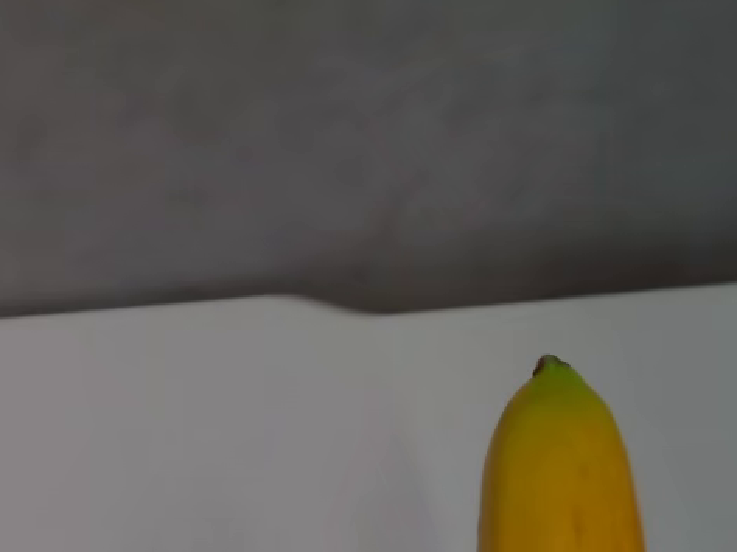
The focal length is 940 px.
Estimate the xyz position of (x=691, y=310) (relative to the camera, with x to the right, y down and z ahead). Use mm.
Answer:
(180, 19, 535)

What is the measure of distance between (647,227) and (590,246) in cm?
3.4

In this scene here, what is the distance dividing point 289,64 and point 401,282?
151 millimetres

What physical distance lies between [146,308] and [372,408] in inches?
5.10

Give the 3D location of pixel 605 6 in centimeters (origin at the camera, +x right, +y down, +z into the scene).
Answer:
(11.1, -12.6, 45.4)

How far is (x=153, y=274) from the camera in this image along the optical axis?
1.616 feet

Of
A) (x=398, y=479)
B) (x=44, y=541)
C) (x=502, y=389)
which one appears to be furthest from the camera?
(x=502, y=389)

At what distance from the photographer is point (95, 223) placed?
46.6 cm

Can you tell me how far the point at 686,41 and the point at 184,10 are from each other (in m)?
0.24

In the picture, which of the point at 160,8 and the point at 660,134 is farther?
the point at 660,134

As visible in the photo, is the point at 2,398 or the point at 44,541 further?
the point at 2,398

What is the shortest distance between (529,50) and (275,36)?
0.12 meters

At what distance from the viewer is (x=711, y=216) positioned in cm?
55.6

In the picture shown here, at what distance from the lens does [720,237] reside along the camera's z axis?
0.57 meters

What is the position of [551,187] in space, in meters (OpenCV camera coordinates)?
(0.099, -0.048, 0.517)

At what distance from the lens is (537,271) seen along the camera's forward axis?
0.55m

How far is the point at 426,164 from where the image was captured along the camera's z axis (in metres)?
0.49

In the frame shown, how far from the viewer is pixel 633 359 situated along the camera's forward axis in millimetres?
502

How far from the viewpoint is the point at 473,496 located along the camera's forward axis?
0.43m

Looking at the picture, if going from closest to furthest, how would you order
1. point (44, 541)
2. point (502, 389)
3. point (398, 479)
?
1. point (44, 541)
2. point (398, 479)
3. point (502, 389)

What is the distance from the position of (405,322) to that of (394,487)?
100mm

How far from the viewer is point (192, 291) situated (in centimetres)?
50.6

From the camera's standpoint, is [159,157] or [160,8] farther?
[159,157]
